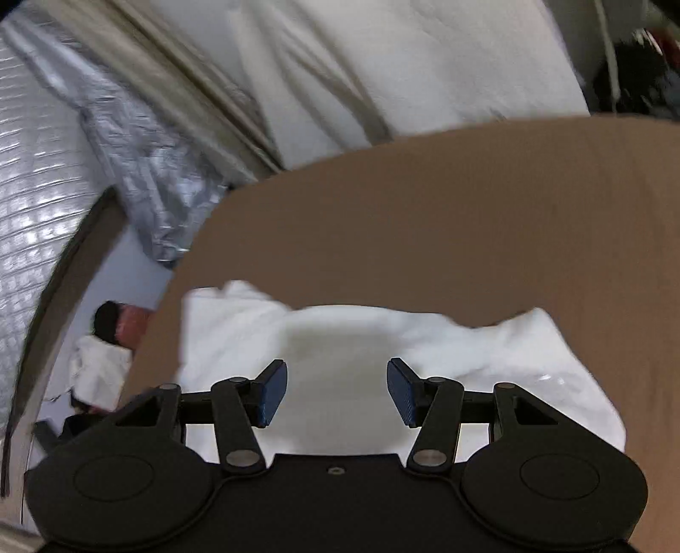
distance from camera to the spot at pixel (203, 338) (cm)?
42.4 centimetres
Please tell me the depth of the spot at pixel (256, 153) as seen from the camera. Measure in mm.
1257 millimetres
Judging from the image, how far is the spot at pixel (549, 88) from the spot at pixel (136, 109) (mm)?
1388 millimetres
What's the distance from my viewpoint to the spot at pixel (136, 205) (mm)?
1060 millimetres
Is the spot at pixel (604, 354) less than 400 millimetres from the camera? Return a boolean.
true
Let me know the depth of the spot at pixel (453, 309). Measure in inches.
13.4 inches
